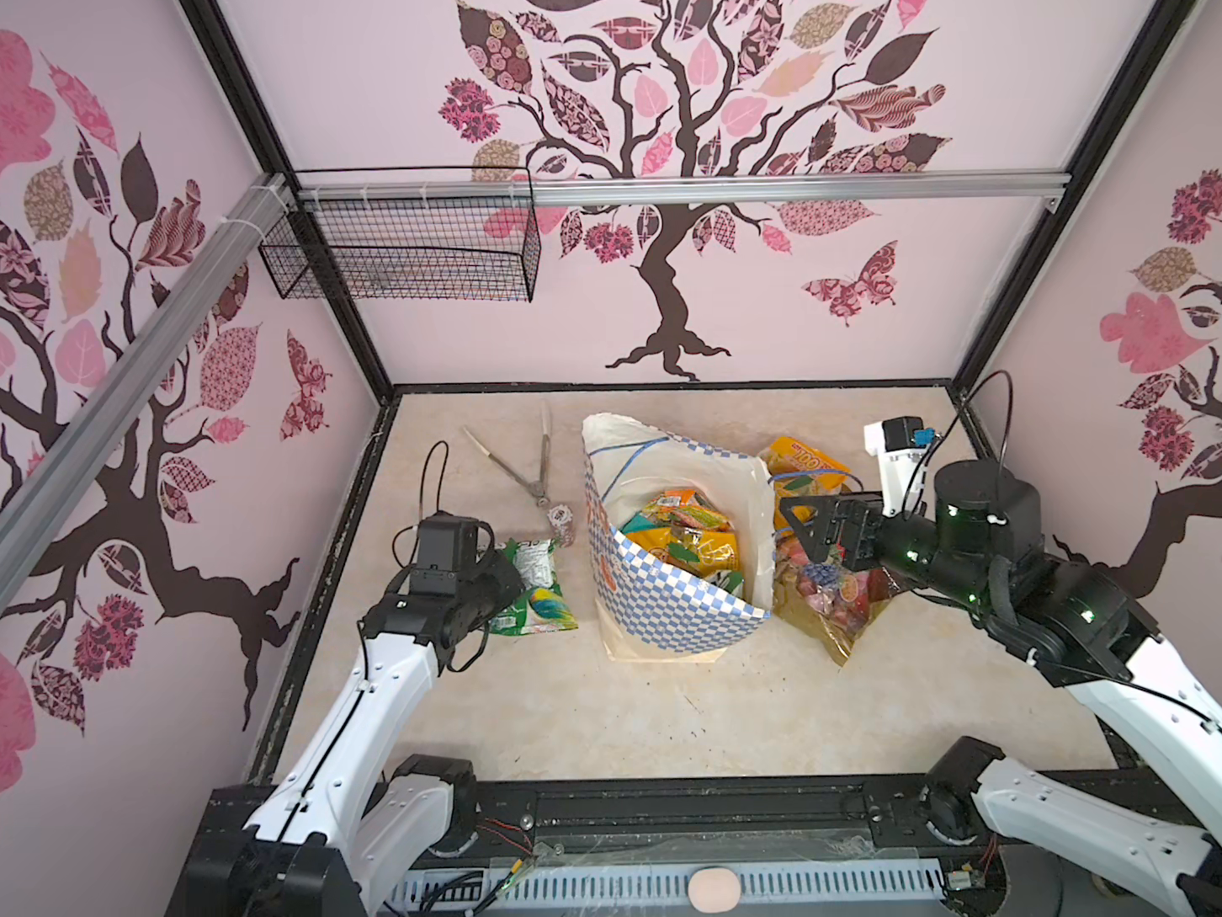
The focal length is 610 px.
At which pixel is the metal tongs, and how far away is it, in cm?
(541, 497), 105.7 cm
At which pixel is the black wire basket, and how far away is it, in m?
(386, 251), 1.241 m
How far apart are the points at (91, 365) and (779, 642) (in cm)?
89.8
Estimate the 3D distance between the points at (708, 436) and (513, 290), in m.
0.46
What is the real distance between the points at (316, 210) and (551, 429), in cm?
51.8
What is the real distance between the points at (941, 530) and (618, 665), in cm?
54.4
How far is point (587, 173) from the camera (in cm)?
94.1
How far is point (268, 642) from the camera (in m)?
0.91
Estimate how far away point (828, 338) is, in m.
1.20
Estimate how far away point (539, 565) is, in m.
0.85
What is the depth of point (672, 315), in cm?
117.1
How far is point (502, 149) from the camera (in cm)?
91.1
